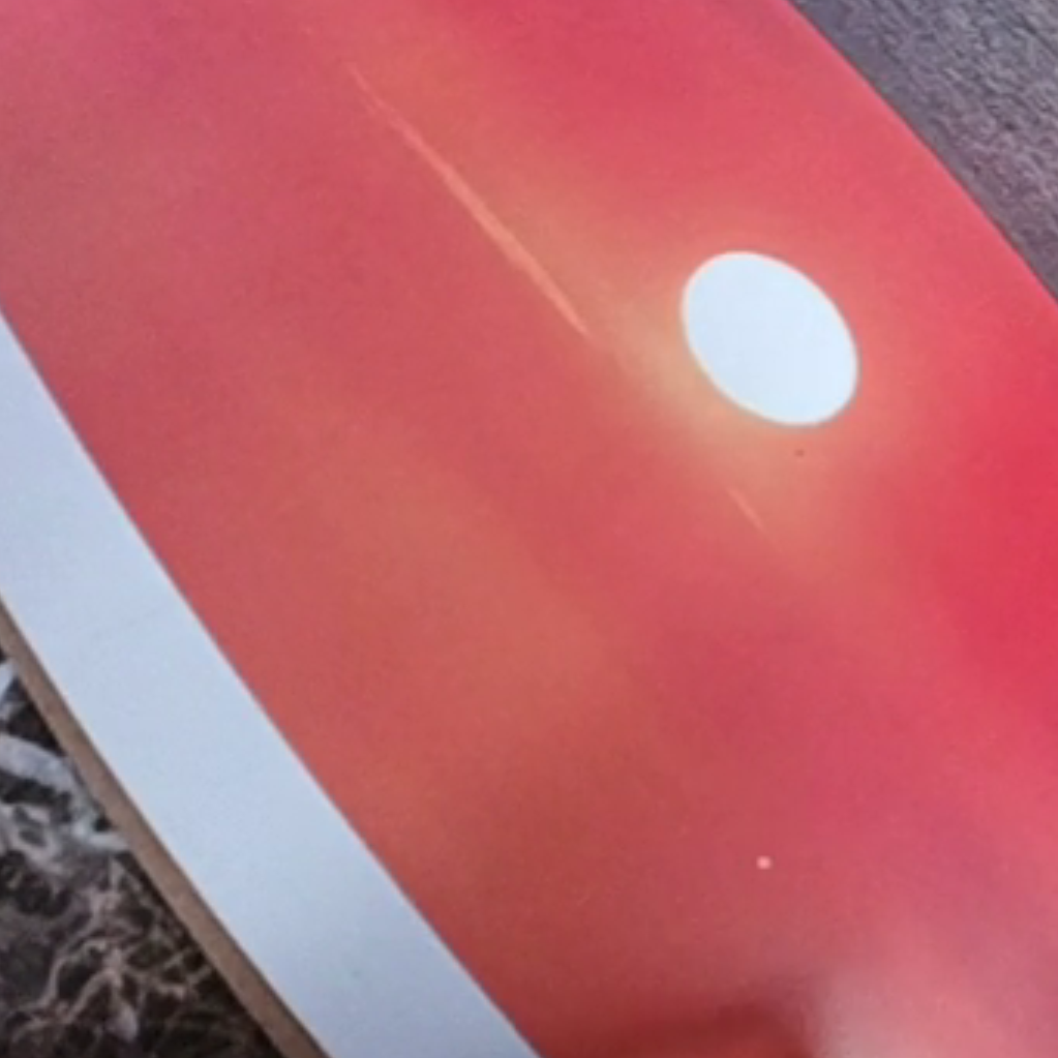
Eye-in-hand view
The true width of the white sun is 26 mm.
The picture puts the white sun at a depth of 137 mm.
